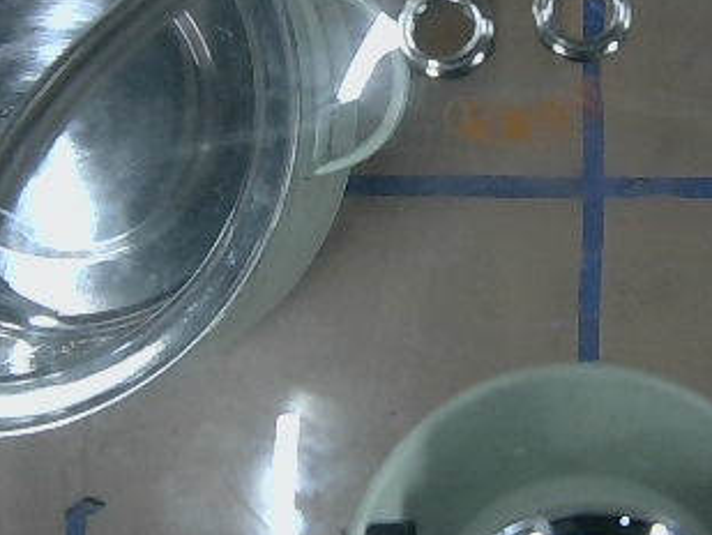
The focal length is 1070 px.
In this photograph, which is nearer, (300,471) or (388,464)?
(388,464)

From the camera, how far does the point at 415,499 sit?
0.506ft

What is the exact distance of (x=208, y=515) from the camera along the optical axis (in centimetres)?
52.9

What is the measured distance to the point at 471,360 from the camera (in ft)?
1.640

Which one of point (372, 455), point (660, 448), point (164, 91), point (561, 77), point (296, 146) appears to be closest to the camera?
point (660, 448)

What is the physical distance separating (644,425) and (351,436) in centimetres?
37.0

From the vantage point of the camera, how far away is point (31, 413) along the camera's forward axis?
1.344 feet

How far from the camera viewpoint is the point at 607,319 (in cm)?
49.0

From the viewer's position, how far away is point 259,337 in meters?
0.514

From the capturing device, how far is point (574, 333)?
1.619 ft

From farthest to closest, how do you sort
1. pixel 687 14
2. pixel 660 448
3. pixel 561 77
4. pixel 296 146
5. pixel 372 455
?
1. pixel 372 455
2. pixel 561 77
3. pixel 687 14
4. pixel 296 146
5. pixel 660 448

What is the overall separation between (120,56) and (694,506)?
120mm

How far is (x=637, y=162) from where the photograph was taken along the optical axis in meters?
0.478

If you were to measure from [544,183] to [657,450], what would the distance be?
1.141 feet

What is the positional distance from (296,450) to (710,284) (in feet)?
0.686

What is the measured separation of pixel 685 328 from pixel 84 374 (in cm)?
26.2

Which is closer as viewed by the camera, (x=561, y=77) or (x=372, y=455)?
(x=561, y=77)

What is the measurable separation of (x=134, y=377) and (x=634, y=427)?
28.2 centimetres

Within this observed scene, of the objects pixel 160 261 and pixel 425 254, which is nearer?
pixel 160 261

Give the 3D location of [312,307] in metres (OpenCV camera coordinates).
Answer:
(-0.020, 0.019, 0.508)

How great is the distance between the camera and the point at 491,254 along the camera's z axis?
1.621 feet

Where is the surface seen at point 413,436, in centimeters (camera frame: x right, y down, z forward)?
(0.9, 2.5, 16.0)

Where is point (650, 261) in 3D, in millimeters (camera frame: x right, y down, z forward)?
(136, -2, 483)
